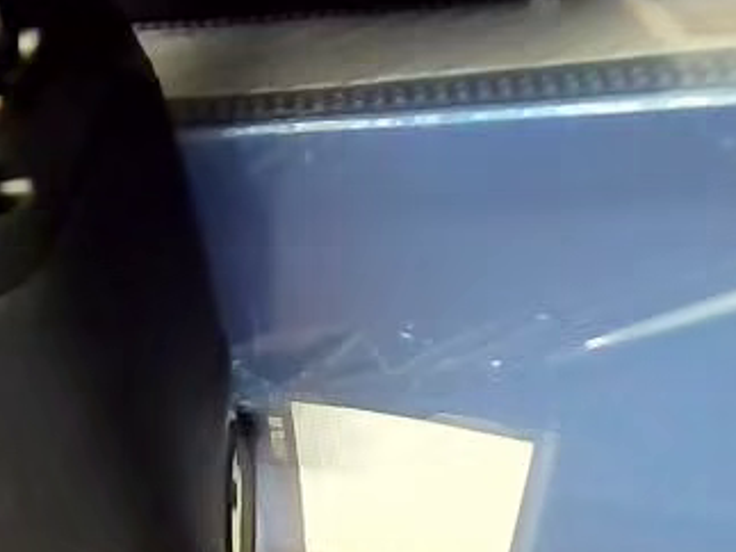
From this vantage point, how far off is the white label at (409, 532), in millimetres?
That's 117 millimetres.
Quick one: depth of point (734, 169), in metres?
It's 0.065 metres away.
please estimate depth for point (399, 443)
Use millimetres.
98 millimetres, roughly.
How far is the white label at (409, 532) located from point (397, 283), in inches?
2.3 inches or so.
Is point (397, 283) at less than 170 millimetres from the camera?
Yes
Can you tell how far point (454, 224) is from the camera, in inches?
2.8 inches or so.
